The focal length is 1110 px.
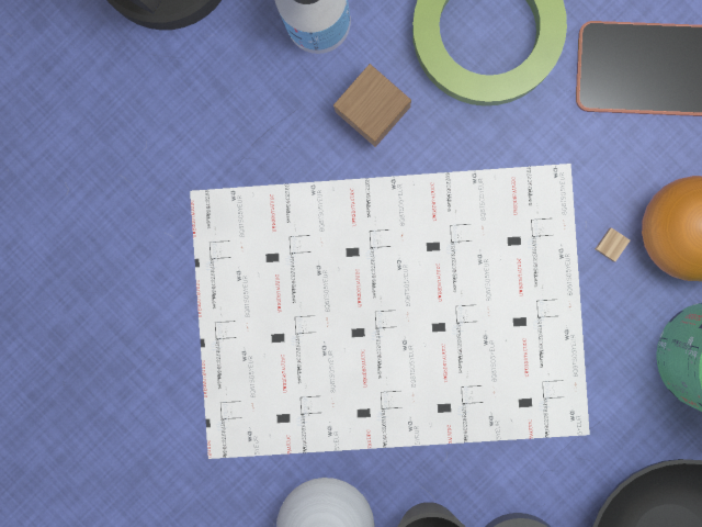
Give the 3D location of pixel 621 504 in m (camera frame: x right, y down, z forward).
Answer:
(0.206, 0.183, 0.844)

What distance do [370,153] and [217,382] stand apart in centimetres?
21.5

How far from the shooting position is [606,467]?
858 millimetres

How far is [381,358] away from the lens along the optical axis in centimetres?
86.4

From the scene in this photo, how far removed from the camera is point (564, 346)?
85.9 cm

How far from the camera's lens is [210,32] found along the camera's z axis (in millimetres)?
869

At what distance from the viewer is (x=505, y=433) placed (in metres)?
0.86

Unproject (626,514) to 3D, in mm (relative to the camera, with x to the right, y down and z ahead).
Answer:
(212, 192, 852)

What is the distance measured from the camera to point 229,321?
0.87m

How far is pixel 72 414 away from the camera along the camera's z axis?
2.864 ft

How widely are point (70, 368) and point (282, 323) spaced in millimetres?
171

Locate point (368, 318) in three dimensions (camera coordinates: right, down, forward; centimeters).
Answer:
(1.3, 4.3, 86.5)

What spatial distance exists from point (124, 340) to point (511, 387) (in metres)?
0.30

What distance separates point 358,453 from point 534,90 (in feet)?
1.03

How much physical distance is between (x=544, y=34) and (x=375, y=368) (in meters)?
0.28

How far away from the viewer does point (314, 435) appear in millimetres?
866

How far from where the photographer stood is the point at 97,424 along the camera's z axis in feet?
2.86

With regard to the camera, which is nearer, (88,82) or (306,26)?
(306,26)

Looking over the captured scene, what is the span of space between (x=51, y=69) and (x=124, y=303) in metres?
0.19
